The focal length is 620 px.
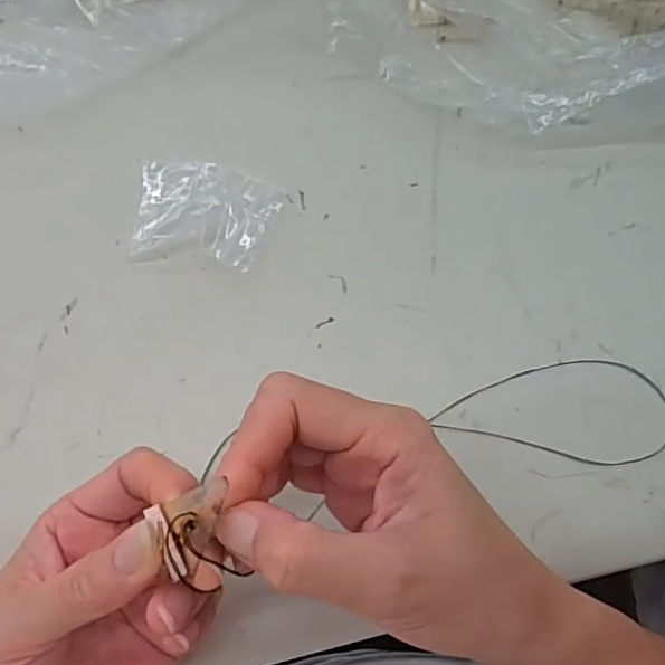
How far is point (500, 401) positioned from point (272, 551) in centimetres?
16.4

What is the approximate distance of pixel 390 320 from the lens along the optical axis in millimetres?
309

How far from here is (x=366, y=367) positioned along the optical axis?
302 mm

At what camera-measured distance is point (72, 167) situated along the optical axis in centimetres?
32.5

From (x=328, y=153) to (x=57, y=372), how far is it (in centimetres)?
16.7

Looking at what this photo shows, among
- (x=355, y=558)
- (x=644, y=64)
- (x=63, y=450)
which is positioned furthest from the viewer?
(x=644, y=64)

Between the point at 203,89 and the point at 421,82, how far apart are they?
0.359ft

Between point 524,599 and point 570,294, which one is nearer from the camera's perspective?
point 524,599

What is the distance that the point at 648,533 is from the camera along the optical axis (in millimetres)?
279

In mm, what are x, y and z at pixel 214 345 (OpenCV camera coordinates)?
(-55, 8, 304)

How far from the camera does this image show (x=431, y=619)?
0.176m

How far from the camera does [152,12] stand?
1.124 ft

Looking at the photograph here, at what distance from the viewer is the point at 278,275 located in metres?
0.314

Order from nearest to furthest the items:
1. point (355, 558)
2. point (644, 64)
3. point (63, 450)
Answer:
point (355, 558) < point (63, 450) < point (644, 64)

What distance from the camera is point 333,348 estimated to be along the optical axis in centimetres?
30.5

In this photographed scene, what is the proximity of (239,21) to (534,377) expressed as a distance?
0.232 metres

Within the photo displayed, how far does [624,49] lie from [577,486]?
22.5 centimetres

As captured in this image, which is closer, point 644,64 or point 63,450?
point 63,450

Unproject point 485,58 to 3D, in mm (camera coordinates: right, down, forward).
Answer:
(82, -142, 343)

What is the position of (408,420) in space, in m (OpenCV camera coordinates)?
(0.025, 0.029, 0.201)

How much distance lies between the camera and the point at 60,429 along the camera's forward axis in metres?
0.292

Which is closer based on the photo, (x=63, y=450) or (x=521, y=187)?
(x=63, y=450)

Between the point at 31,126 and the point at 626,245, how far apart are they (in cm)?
29.9
